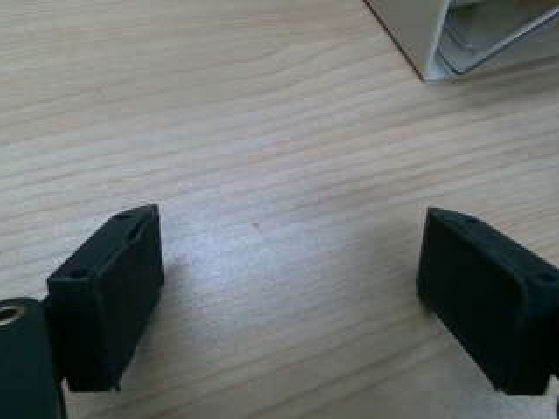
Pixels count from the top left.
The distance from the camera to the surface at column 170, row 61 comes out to 14.6 cm.
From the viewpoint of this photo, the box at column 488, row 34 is 13.2 cm away.
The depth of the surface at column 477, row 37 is 13.6 cm.
